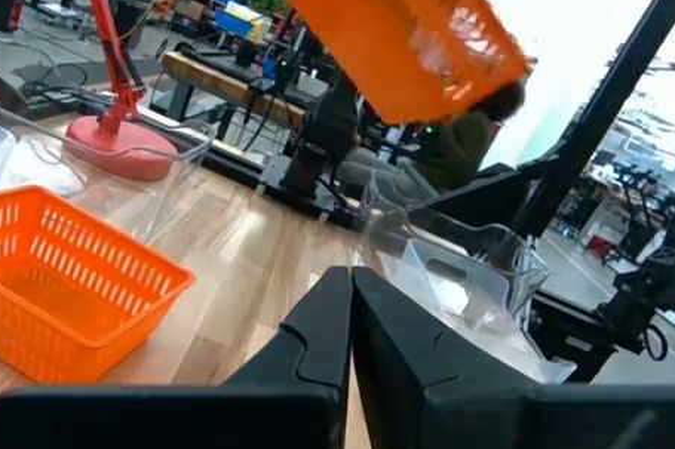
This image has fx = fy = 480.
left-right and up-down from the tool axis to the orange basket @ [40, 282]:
left: 230 millimetres, then down: 133 millimetres
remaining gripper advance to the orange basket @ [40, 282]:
243 millimetres
